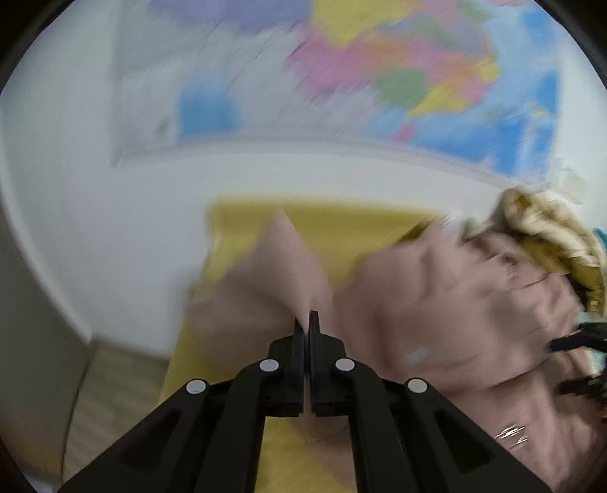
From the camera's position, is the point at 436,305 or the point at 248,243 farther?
the point at 248,243

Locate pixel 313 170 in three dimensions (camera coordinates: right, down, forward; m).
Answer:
(0.018, -0.141, 0.342)

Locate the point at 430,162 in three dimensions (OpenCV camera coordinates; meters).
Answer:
(0.211, -0.166, 0.323)

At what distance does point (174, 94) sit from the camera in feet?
0.817

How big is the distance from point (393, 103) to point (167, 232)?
1.502 feet

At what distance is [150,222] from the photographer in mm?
397

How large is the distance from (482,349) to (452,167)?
29.8 cm

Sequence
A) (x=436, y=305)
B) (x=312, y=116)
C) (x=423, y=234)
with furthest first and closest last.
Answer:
1. (x=423, y=234)
2. (x=312, y=116)
3. (x=436, y=305)

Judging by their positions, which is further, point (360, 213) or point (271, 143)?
point (360, 213)

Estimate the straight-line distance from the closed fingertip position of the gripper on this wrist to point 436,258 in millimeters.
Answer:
270

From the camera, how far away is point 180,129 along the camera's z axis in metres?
0.289

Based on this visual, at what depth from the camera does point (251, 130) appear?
0.981 feet

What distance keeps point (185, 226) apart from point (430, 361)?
0.437 m

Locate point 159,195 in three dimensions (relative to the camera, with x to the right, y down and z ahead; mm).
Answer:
(-259, -123, 361)

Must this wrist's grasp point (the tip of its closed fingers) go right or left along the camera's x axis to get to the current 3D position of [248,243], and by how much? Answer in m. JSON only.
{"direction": "left", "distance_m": 0.091}

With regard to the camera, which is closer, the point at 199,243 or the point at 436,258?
the point at 436,258

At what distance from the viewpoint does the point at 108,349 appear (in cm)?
88.0

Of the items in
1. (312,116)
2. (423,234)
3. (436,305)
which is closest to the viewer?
(436,305)

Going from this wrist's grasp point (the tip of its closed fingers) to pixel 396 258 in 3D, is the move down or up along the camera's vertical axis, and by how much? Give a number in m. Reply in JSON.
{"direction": "up", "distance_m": 0.041}

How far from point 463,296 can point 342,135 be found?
27.4 centimetres

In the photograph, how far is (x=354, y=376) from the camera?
0.231 feet

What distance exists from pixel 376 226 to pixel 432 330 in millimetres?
225

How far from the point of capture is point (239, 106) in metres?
0.274

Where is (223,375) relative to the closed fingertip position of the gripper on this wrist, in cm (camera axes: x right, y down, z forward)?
(-8.2, 8.3, 8.8)

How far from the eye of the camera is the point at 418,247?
33.3 cm

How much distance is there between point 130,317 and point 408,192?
0.842m

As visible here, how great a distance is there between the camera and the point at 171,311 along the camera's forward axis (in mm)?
582
